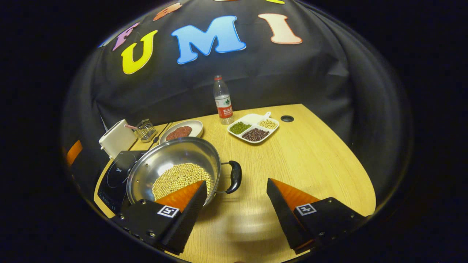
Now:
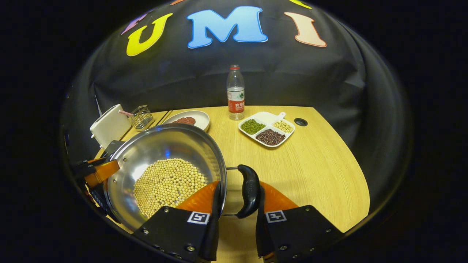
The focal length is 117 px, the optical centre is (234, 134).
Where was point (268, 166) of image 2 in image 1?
[253, 159]
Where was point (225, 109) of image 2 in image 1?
[217, 116]
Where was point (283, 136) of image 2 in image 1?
[267, 133]
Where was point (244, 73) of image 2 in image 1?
[228, 82]
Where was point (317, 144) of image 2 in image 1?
[303, 137]
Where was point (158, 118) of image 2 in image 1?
[160, 130]
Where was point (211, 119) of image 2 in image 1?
[205, 126]
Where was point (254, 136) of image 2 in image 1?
[240, 136]
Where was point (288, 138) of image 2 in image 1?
[272, 134]
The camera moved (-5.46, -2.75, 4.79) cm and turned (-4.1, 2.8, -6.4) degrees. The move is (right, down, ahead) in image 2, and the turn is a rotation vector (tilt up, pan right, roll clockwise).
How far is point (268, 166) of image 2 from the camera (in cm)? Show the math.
Same point in image 1: (253, 159)
Lens distortion: too large to triangulate
Estimated depth ≈ 26.5 cm
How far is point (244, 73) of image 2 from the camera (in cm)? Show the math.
Same point in image 1: (228, 82)
Lens distortion: too large to triangulate
Estimated depth ≈ 44.2 cm
